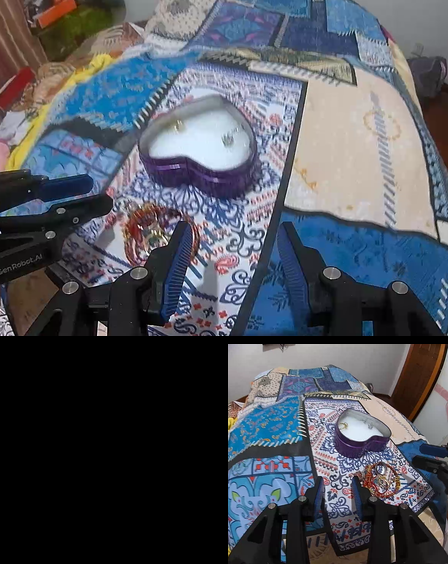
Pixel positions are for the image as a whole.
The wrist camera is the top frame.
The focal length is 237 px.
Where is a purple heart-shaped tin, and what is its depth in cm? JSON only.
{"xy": [200, 179], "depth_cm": 18.1}
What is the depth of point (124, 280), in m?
0.071
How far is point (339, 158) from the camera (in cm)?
21.6
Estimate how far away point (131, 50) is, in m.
0.549
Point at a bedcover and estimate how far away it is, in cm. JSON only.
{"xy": [347, 154], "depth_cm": 21.9}
